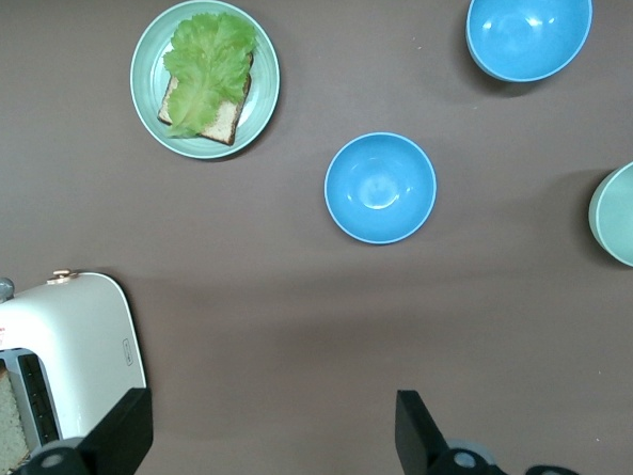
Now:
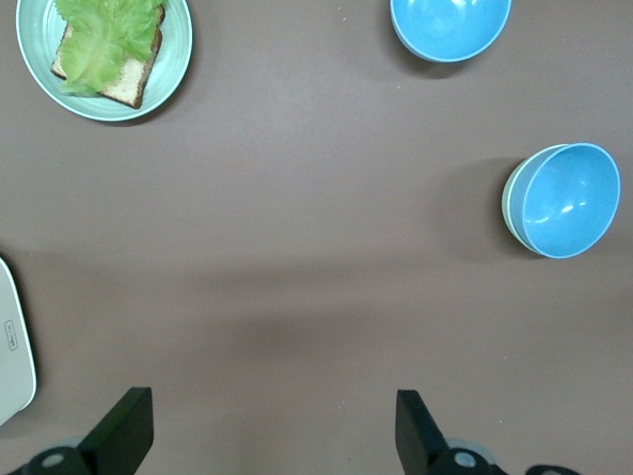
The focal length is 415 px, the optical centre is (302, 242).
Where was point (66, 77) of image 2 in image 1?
[171, 122]
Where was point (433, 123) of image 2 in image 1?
[512, 140]
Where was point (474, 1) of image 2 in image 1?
[551, 20]
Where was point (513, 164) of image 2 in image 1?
[600, 176]
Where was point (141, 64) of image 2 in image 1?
[234, 106]
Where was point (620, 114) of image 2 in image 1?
out of view
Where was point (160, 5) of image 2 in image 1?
[250, 52]
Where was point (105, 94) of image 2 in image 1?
[203, 134]
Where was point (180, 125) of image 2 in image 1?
[269, 157]
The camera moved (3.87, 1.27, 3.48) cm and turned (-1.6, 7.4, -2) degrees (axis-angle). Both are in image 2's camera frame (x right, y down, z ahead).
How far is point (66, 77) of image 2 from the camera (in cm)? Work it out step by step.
Match in image 1: (171, 122)
Lens distortion: small
Without the rotation = (171, 122) rotated by (1.6, -7.4, 2) degrees = (113, 97)
Parallax in x = 113 - 66 = 47 px
Pixels from centre = 113 - 302 = -189 px
Depth = (focal length × move right - pixels from centre × move ahead) / parallax = (415 × 3.87 - (-189) × 3.48) / 47 = (1606.05 - (-657.72)) / 47 = 2263.77 / 47 = 48.2 cm
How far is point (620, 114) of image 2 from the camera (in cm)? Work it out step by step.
Match in image 1: out of view, so can't triangulate
Depth ≈ 52.5 cm
